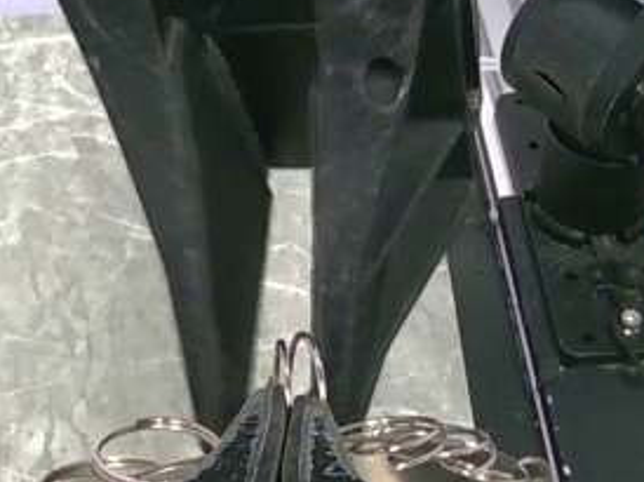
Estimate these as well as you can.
Depth reading at the spot at x=76, y=273?
a) 50 cm
b) 98 cm
c) 190 cm
a
Can you tell how far the spot at x=90, y=431 is from the camera?
a) 76 cm
b) 134 cm
c) 25 cm
d) 44 cm
d
The spot at x=316, y=450 and the spot at x=102, y=219: which is further from the camera?
a) the spot at x=102, y=219
b) the spot at x=316, y=450
a
Where along the depth axis is the spot at x=224, y=316, counting from the camera?
a) 19 cm
b) 34 cm
a
Tell me the distance between the spot at x=156, y=95 and the spot at x=102, y=219.
a) 80 cm
b) 37 cm
b
